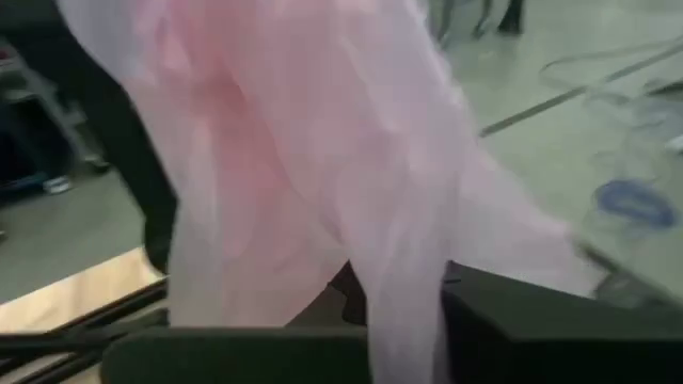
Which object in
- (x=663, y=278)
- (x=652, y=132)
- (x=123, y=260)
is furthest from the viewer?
(x=652, y=132)

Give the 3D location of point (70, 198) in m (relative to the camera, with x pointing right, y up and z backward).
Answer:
(-1.491, -0.027, -1.869)

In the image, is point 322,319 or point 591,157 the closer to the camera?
point 322,319

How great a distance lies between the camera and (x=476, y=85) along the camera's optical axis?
258.0cm

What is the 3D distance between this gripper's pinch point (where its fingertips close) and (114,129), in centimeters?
33.1

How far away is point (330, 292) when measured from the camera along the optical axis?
72 millimetres

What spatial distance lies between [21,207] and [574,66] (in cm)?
383.1

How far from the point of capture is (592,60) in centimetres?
275.6

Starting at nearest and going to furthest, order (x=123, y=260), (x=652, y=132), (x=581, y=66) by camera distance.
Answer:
(x=123, y=260)
(x=652, y=132)
(x=581, y=66)

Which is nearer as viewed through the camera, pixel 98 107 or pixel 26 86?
pixel 98 107

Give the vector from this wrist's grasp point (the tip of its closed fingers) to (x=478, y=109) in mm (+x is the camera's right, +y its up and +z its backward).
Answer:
(914, 595, -2228)

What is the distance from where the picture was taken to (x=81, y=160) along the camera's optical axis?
6.999ft

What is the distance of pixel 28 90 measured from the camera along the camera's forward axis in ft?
6.18

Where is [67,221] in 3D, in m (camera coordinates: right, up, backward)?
(-1.410, -0.140, -1.747)

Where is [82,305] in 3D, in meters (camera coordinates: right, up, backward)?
(-0.393, -0.169, -0.515)

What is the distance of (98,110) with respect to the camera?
12.55 inches

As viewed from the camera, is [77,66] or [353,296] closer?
[353,296]

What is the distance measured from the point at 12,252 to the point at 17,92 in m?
0.88

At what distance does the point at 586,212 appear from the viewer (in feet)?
5.20

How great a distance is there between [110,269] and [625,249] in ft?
5.87

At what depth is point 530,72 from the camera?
2.69 m

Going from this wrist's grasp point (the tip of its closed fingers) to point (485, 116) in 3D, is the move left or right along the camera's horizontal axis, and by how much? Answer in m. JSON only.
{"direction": "right", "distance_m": 0.927}

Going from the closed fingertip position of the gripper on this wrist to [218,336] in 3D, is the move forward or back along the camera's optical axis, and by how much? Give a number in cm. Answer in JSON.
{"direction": "back", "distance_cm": 7.2}

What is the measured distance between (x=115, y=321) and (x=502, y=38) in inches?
144.36

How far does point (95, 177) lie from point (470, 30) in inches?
133.39

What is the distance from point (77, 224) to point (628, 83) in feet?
11.74

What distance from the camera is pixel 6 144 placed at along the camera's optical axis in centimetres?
188.5
